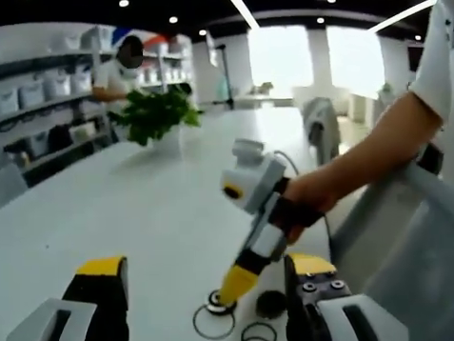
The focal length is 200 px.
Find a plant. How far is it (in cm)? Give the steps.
Position in the image: (149, 115)
Endpoints: (119, 125), (187, 100)
Apparent size = √((187 − 119)² + (125 − 100)²) = 72 px
Physical size ≈ 30.6 cm
Depth = focal length × physical size / apparent size = 200 × 30.6 / 72 = 85.0 cm
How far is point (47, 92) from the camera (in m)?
1.577
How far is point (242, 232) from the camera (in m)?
0.373
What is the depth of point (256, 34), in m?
4.253
